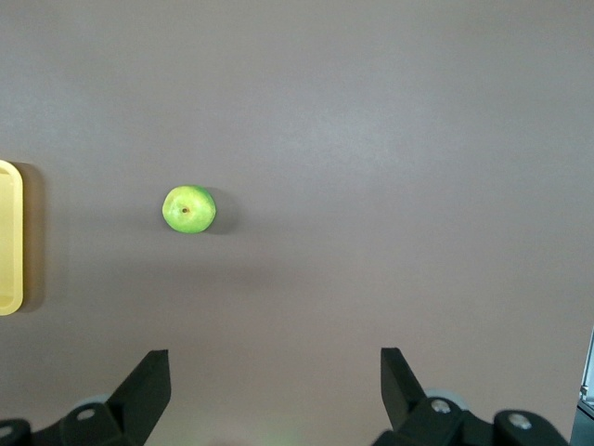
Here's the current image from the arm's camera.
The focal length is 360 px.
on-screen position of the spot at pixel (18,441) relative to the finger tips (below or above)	Below
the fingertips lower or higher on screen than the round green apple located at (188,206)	Lower
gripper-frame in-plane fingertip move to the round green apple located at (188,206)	Left 156 mm / up 41 mm
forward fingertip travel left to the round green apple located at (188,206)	401 mm
